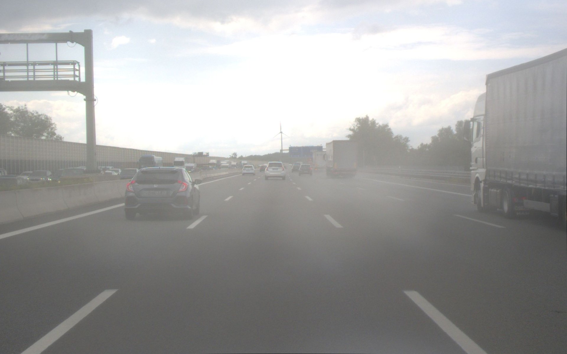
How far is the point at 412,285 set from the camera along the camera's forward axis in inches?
499

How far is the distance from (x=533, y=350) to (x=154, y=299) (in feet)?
15.1

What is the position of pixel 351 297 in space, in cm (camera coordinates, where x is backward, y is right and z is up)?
(-1141, 79, -139)

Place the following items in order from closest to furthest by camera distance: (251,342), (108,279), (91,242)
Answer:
(251,342) < (108,279) < (91,242)

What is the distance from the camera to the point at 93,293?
1182 centimetres

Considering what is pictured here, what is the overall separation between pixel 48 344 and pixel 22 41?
1781 inches

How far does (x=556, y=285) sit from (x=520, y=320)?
9.47 ft

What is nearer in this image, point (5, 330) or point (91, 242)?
point (5, 330)

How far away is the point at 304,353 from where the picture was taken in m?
8.06

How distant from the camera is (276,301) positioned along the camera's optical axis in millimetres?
11032

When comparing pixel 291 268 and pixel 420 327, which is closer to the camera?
pixel 420 327

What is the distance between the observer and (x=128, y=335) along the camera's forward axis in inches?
352

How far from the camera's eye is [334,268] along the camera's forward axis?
1446cm

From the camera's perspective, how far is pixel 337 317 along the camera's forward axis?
9.85 metres

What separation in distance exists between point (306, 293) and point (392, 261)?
4.05m

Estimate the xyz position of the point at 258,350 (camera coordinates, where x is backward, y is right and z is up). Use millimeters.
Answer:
(-8167, -187, -1422)

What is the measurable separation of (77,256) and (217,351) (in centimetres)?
870

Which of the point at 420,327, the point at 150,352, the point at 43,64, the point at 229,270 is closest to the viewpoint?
the point at 150,352

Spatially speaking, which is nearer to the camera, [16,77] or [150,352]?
[150,352]

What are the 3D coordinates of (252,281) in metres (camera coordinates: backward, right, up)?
(-12.84, -0.37, -1.36)

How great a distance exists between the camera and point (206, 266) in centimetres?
1469

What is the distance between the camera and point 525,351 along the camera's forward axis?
813 centimetres

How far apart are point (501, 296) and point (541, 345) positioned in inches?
123
